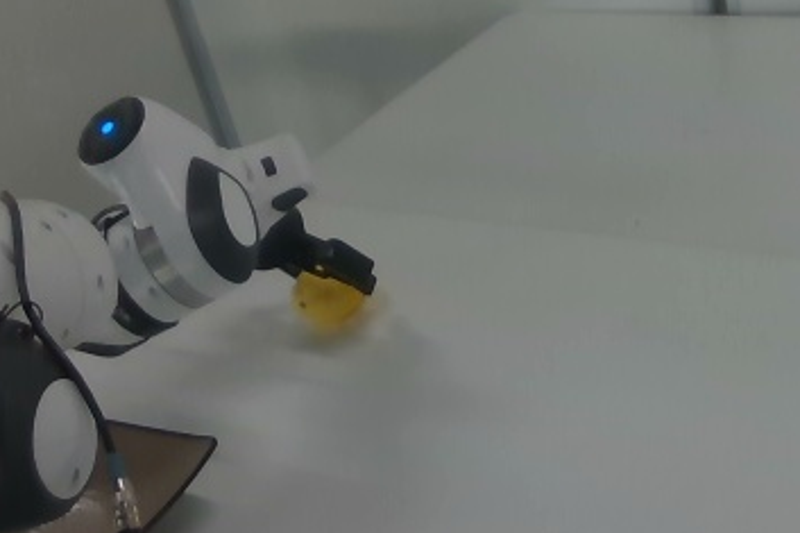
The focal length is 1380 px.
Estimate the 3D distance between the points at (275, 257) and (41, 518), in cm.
55.9
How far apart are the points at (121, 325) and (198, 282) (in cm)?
7.8
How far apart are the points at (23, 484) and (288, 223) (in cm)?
58.3
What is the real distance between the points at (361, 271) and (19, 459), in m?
0.631
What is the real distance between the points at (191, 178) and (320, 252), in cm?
20.5
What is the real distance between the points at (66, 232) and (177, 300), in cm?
24.3
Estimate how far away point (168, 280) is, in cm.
112.4
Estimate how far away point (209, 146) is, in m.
1.195
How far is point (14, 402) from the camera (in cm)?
75.0
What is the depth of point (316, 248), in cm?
133.2
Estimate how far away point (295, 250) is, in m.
1.320
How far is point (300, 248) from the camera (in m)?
1.324
